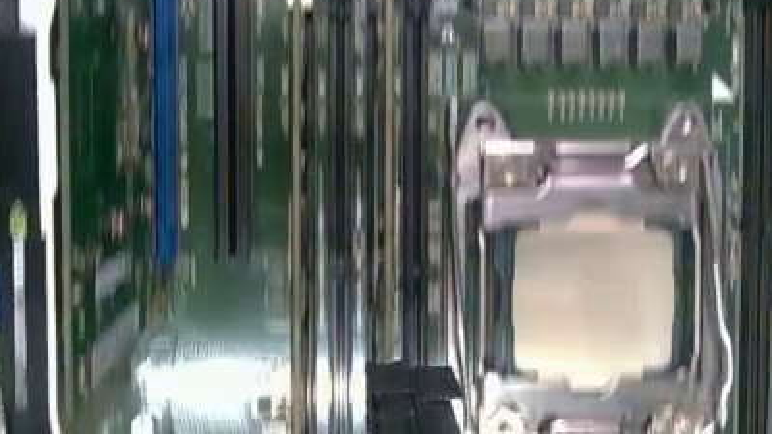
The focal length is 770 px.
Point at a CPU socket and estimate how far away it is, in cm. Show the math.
Location: (587, 311)
Edge pixels: (450, 285), (724, 287)
Size in the image = sqrt((724 - 450)**2 + (287 - 285)**2) = 274 px
True size ~ 7.5 cm
Depth = focal length * true size / size in the image = 770 * 7.5 / 274 = 21.1 cm
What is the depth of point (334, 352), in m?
0.207
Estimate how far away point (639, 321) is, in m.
0.204
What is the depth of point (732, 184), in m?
0.211
